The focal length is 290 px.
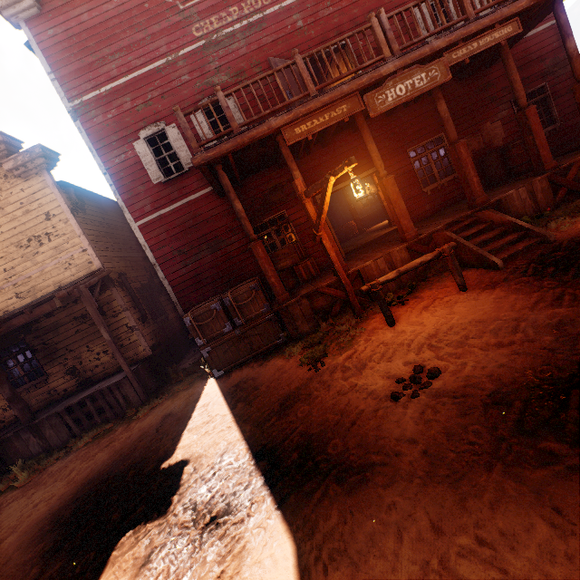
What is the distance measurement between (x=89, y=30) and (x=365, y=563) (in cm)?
1357

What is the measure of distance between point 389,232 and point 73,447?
39.2 ft

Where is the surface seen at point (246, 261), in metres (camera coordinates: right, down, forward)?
(-1.46, -0.97, 9.85)

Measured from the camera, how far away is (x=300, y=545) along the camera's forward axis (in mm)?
2326

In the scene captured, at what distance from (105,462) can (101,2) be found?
12.6 m

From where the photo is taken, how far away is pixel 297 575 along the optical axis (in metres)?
2.12

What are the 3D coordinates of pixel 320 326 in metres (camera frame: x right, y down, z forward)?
(0.75, 0.91, 7.20)

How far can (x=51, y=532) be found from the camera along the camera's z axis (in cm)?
422

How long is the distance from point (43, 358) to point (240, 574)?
34.7 ft

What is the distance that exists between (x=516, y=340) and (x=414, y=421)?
1.65 meters

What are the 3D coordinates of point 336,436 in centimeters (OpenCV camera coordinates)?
(54, 168, 334)

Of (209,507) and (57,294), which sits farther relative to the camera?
(57,294)

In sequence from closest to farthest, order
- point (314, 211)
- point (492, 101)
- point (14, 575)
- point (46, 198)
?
1. point (14, 575)
2. point (314, 211)
3. point (46, 198)
4. point (492, 101)

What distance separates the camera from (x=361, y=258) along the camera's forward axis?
8164 mm

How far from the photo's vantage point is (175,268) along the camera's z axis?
31.8 feet

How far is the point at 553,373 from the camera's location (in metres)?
2.75

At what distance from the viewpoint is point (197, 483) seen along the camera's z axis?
371 centimetres

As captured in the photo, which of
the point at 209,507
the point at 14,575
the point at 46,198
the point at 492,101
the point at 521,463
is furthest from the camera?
the point at 492,101

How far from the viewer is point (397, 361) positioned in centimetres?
418

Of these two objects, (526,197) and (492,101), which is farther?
(492,101)

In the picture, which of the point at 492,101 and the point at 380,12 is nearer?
the point at 380,12

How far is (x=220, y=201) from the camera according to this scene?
31.4ft

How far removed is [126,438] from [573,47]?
46.5ft
